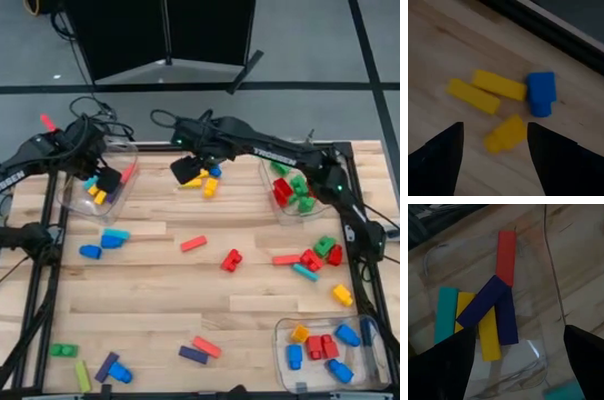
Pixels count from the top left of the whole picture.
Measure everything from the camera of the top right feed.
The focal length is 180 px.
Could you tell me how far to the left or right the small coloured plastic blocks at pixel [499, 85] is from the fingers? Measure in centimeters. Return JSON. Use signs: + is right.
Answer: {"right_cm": 1.5}
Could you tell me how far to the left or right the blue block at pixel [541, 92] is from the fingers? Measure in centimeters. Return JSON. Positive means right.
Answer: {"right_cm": 6.7}
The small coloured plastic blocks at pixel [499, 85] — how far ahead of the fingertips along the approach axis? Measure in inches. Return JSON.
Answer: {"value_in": 5.5}
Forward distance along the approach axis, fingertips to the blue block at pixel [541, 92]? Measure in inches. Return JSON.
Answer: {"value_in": 4.7}
